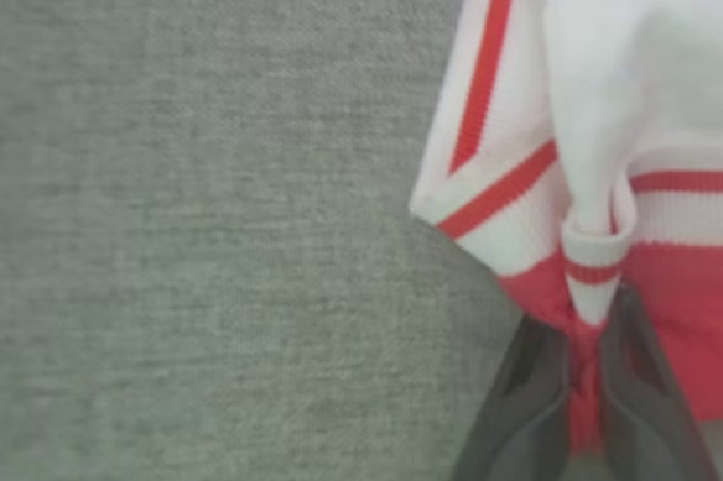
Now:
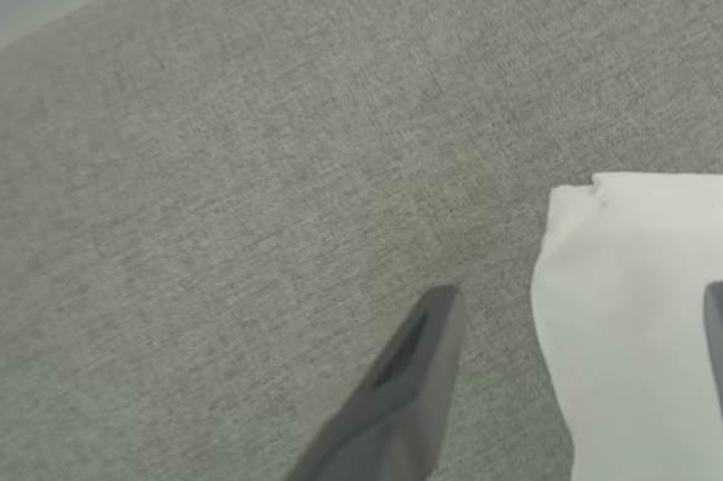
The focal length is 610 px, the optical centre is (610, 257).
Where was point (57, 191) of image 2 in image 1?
out of view
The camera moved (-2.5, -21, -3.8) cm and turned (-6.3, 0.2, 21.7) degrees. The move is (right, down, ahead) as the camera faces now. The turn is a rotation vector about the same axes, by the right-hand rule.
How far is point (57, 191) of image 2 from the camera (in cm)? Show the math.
Same point in image 1: out of view, so can't triangulate
Estimated depth ≈ 16.7 cm
